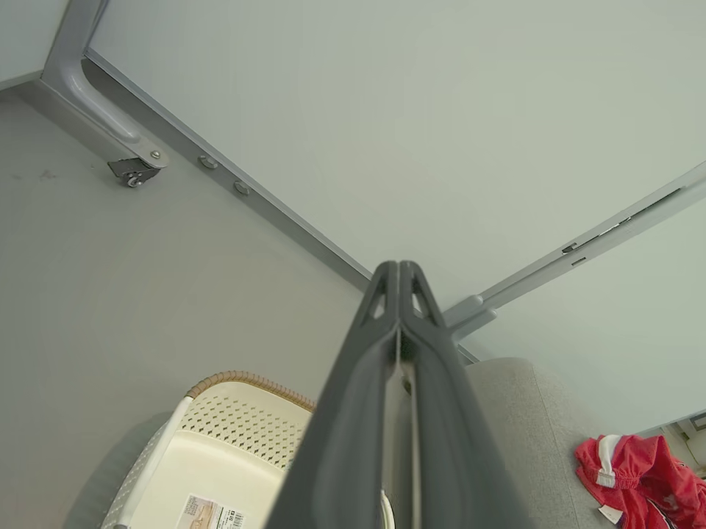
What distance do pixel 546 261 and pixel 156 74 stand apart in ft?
2.839

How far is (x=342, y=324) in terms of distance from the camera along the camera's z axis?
0.813m

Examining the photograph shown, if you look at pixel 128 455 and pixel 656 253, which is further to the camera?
pixel 656 253

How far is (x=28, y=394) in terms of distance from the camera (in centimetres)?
40.5

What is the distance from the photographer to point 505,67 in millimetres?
557

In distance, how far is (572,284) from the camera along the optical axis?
2.701 feet

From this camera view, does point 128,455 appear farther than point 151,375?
No

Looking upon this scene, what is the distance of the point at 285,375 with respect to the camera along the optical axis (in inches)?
25.34

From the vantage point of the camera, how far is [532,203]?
0.706 meters

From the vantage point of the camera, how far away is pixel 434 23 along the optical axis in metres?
0.530

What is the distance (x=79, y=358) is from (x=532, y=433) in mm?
628

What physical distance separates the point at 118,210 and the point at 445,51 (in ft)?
1.892

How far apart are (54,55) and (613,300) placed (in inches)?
46.43

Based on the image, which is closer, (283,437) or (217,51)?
(283,437)

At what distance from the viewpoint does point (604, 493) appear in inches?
18.51

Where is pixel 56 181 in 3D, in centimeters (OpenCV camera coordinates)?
(-43.1, -12.2, 54.5)

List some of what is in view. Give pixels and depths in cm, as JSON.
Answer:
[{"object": "basket", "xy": [240, 441], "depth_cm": 48.9}]

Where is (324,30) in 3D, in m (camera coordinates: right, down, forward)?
(-0.044, -0.369, 0.557)
